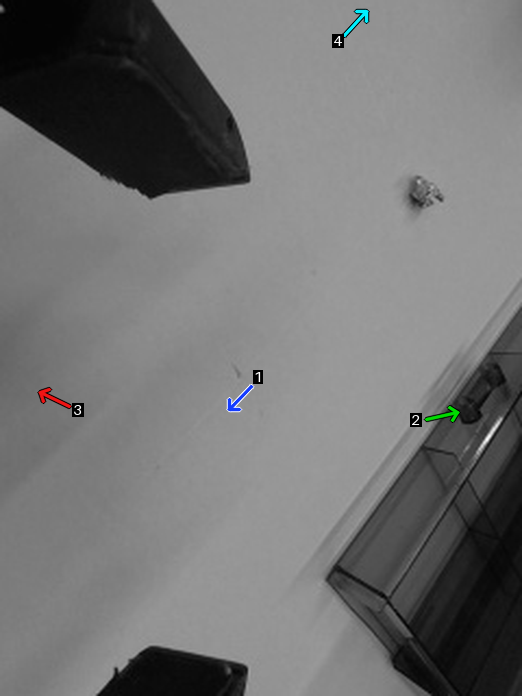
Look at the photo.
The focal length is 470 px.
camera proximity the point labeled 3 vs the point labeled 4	point labeled 3
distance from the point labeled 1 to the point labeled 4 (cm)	16
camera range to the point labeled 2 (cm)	22
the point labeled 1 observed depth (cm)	16
